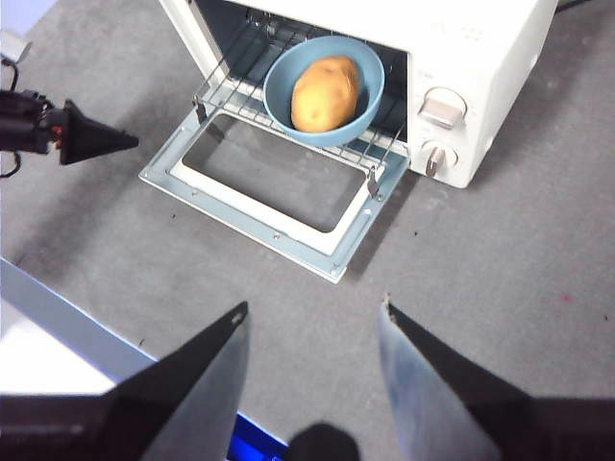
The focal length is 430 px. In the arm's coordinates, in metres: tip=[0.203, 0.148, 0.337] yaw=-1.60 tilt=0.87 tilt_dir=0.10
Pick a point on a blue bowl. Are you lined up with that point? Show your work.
Blue bowl: at (284, 72)
Spot straight below the gripper: (361, 414)
Offset right in the image ≈ -0.061 m
Offset up in the image ≈ 0.322 m
Image right, in the arm's axes = (cos(yaw), sin(yaw)) = (cos(-1.60), sin(-1.60)) = (-0.029, -1.000)
Image up, in the arm's axes = (-sin(yaw), cos(yaw)) = (1.000, -0.029)
Move = offset right × image right + offset up × image up = -0.061 × (-0.029, -1.000) + 0.322 × (1.000, -0.029) = (0.324, 0.052) m
Goal = tip + move = (0.203, 0.148) + (0.324, 0.052) = (0.527, 0.200) m
Length of the move = √(0.324² + 0.052²) = 0.328 m
Lined up (within 0.02 m)? 0.328 ≥ 0.02, so no
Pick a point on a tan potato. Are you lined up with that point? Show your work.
Tan potato: at (325, 91)
Spot straight below the gripper: (361, 414)
Offset right in the image ≈ -0.016 m
Offset up in the image ≈ 0.270 m
Image right, in the arm's axes = (cos(yaw), sin(yaw)) = (cos(-1.60), sin(-1.60)) = (-0.029, -1.000)
Image up, in the arm's axes = (-sin(yaw), cos(yaw)) = (1.000, -0.029)
Move = offset right × image right + offset up × image up = -0.016 × (-0.029, -1.000) + 0.270 × (1.000, -0.029) = (0.270, 0.008) m
Goal = tip + move = (0.203, 0.148) + (0.270, 0.008) = (0.473, 0.156) m
Length of the move = √(0.270² + 0.008²) = 0.270 m
Lined up (within 0.02 m)? 0.270 ≥ 0.02, so no
